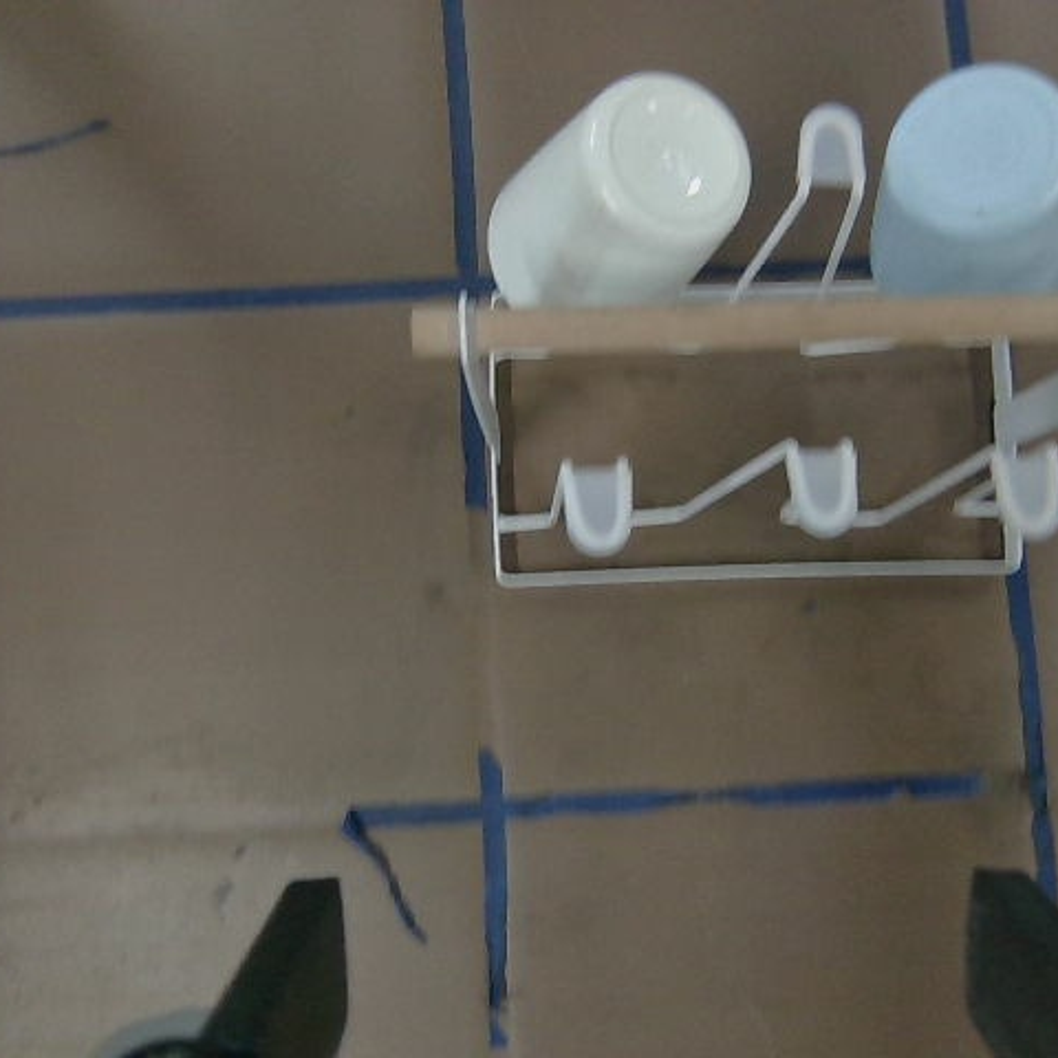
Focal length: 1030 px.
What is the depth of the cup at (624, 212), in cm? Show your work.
Physical size ≈ 6.2 cm
Edge pixels: (552, 140), (691, 279)
Size in pixels = sqrt((691 - 552)^2 + (279 - 140)^2) = 197 px
Depth = focal length * physical size / size in pixels = 1030 * 6.2 / 197 = 32.4 cm
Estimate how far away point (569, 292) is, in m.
0.344
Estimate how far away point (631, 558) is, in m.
0.456
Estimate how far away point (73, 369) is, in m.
0.464
